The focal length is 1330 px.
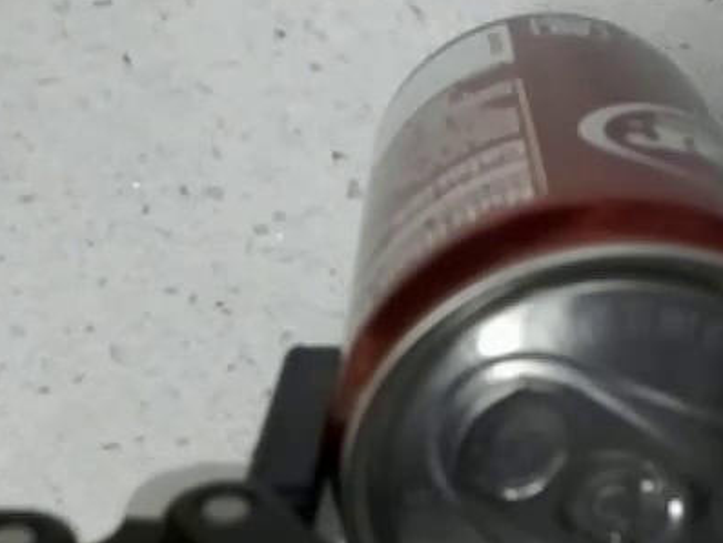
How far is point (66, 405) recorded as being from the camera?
26.9cm

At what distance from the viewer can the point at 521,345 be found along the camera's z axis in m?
0.138

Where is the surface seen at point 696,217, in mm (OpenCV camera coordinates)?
(34, -6, 137)

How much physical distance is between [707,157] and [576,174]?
2.1 cm

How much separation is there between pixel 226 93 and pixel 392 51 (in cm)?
3.1

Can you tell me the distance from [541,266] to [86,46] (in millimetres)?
130

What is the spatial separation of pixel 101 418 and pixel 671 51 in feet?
0.432

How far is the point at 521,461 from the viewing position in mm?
141

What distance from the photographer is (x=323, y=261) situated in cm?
25.1

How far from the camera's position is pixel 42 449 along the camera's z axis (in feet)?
0.897

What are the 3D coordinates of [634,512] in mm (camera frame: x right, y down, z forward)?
(29, 25, 141)

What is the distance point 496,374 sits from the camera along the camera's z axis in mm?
139

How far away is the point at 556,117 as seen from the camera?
16.8 centimetres

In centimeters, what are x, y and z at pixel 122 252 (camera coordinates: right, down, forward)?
(-4.6, -0.4, 25.4)

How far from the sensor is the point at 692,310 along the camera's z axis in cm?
13.5

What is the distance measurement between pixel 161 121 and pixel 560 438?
0.127m

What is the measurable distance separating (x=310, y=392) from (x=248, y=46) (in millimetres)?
96

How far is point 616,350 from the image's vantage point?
0.137 metres
